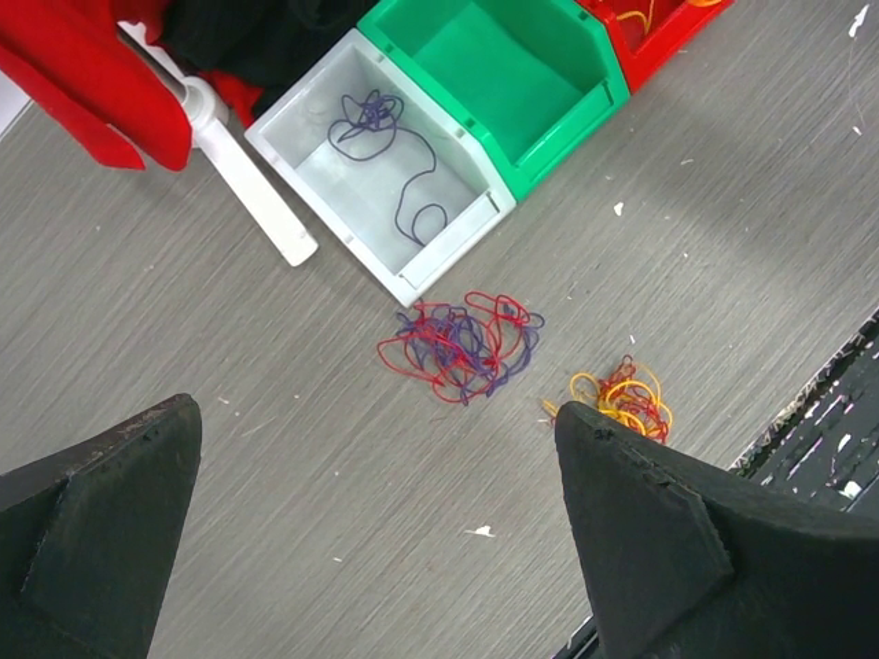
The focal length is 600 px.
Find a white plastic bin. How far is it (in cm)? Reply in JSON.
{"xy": [350, 191], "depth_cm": 51.9}
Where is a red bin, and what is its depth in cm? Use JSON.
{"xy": [658, 28], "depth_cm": 44.3}
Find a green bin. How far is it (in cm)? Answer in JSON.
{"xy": [508, 61], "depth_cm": 50.8}
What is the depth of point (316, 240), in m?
0.523
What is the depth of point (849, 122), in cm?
45.4
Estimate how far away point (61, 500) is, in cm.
8.5
